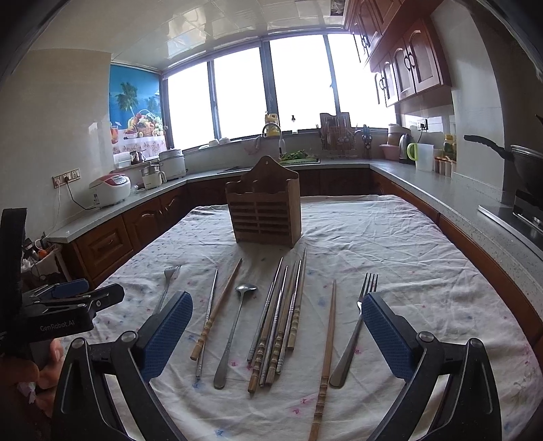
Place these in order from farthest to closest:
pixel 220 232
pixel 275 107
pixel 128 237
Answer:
pixel 275 107 > pixel 128 237 > pixel 220 232

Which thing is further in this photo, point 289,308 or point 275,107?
point 275,107

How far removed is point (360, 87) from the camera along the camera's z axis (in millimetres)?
1610

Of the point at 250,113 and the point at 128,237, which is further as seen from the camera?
the point at 250,113

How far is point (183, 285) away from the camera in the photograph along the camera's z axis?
0.34m

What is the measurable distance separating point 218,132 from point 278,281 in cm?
223.4

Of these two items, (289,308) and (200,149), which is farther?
(200,149)

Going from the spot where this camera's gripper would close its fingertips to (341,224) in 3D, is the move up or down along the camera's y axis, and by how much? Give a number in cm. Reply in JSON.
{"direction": "up", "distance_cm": 5.6}

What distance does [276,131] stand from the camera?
179.0 centimetres

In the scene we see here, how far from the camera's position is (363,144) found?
155.1 centimetres

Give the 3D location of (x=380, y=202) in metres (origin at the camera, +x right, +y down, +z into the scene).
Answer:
(0.339, -0.100, 0.618)

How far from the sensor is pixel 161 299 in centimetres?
30.0

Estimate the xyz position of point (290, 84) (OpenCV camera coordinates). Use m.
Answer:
(0.146, -1.522, 1.762)

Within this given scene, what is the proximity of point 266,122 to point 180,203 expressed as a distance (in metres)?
1.10

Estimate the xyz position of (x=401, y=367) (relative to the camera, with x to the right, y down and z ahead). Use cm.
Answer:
(4.9, 5.2, 5.7)

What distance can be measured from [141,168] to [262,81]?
1.52m

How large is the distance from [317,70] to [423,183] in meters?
1.78

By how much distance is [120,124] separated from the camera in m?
1.40

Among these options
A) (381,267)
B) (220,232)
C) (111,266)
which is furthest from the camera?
(111,266)

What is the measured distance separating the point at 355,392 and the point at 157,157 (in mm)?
2503

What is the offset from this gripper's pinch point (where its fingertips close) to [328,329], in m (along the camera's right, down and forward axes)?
(0.061, 0.079, 0.097)

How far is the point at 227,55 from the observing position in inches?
66.75

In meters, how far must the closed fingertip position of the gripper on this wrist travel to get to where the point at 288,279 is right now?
0.21

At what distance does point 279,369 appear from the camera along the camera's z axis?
0.18 m

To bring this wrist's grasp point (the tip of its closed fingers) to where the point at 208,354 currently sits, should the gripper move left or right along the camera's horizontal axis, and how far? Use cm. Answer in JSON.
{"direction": "left", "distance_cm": 8.0}

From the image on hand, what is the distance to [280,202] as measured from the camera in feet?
1.31

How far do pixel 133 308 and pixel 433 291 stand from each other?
1.573ft
